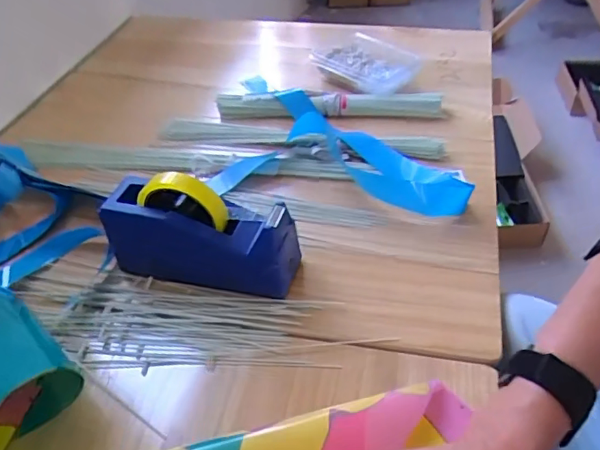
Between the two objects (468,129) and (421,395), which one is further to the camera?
(468,129)

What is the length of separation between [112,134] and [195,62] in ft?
0.687

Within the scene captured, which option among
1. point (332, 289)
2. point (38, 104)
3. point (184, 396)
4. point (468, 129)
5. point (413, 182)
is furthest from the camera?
point (38, 104)

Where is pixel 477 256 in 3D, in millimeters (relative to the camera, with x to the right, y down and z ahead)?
(210, 37, 596)

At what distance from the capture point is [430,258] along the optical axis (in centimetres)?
60.3

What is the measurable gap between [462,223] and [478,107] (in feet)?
0.906

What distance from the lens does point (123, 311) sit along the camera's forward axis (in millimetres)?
576

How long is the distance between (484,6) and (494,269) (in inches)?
72.80

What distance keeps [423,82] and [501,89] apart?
0.752m

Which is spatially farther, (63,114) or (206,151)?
(63,114)

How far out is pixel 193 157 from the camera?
0.763m

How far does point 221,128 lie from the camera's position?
815mm

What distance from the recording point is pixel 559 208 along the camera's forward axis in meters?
1.305

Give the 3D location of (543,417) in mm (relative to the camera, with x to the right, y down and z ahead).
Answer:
(147, 117, 303)

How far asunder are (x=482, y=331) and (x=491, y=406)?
0.638 feet

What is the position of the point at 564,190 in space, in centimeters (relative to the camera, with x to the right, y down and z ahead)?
(70.4, -9.2, 133.3)

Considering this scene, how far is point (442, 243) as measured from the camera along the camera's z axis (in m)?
0.619

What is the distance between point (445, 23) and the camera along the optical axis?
2619mm

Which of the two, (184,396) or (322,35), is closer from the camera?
(184,396)

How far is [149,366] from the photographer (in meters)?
0.526

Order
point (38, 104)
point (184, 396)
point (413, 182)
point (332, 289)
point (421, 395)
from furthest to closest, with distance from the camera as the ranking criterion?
point (38, 104) > point (413, 182) > point (332, 289) > point (184, 396) > point (421, 395)

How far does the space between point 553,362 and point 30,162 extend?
738 millimetres

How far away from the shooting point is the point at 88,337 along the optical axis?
0.554 m
